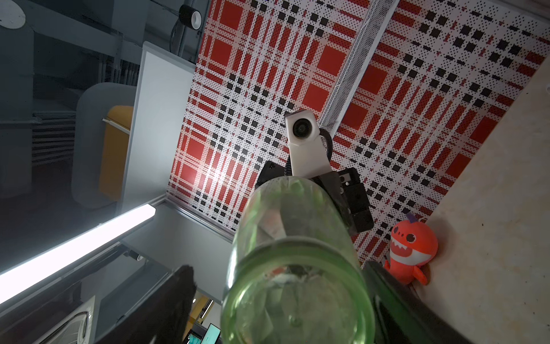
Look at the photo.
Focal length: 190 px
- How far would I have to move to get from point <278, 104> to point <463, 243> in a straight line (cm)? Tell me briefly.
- Approximately 63.0 centimeters.
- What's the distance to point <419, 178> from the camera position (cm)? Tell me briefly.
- Its depth is about 64.7 centimeters.
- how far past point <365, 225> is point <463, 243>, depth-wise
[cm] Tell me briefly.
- Roughly 24.8 centimeters farther from the camera.
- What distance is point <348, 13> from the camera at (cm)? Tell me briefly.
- Depth: 59.0 centimeters.
